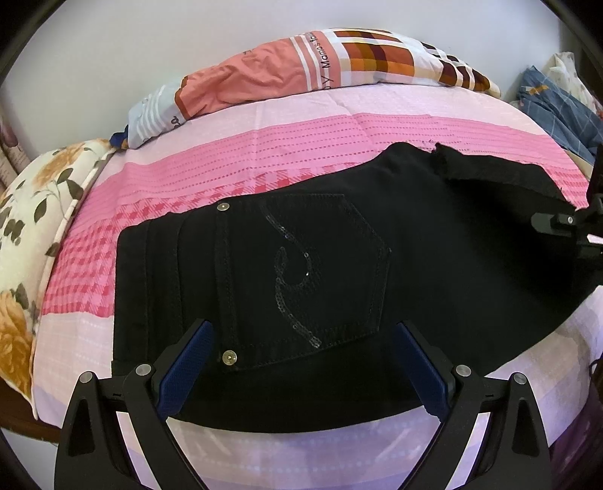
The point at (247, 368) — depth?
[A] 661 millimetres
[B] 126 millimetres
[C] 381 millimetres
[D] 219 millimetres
[B]
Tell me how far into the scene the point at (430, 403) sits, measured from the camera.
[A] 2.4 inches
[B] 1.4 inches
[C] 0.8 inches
[A]
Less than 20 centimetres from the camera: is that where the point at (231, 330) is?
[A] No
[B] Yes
[B]
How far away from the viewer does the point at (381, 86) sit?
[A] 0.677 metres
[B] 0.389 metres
[B]
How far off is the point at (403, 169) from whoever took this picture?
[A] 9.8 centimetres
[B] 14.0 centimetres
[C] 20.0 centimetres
[C]
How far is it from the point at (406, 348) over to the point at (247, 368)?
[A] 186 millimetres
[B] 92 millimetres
[B]
